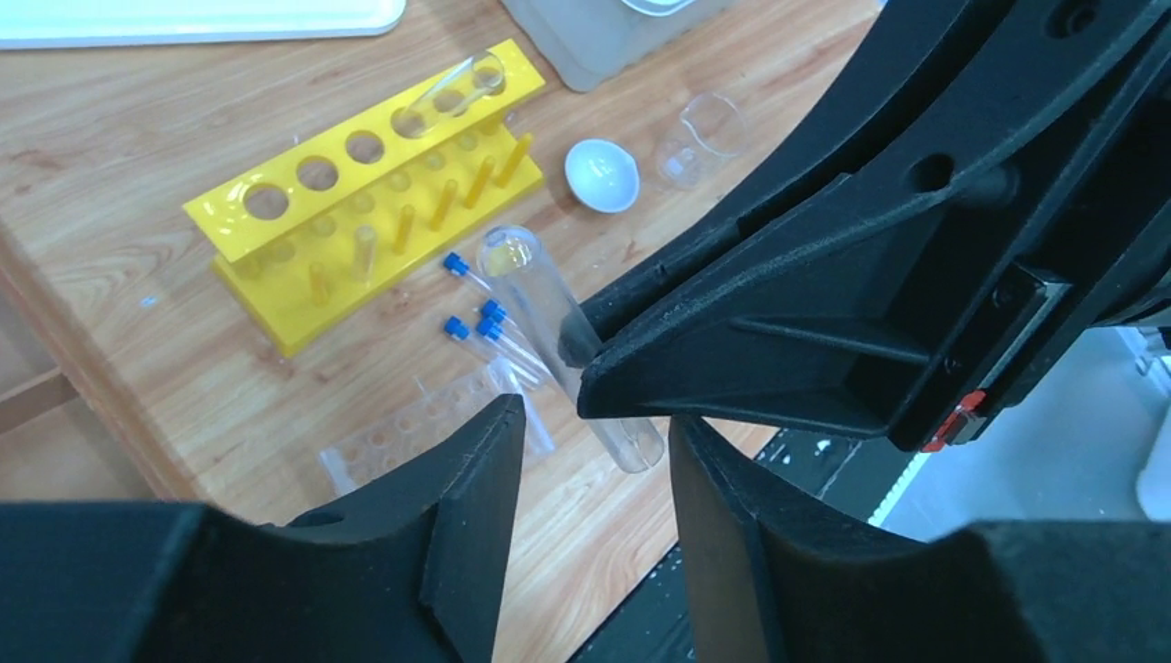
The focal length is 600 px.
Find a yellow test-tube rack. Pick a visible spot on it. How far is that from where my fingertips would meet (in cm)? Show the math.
Where the fingertips would meet: pixel (593, 412), depth ≈ 14.9 cm
Yellow test-tube rack: pixel (408, 189), depth ≈ 43.1 cm
Ahead = object depth − fingertip depth = 43.1 − 14.9 = 28.2 cm
Right of the fingertips ≈ -13.5 cm
Down from the fingertips ≈ -12.6 cm
Distance = √(ahead² + right² + down²) = √(28.2² + (-13.5)² + (-12.6)²) = 33.7 cm
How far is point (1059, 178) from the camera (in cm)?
11.0
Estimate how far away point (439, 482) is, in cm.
9.0
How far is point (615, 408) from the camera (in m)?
0.13
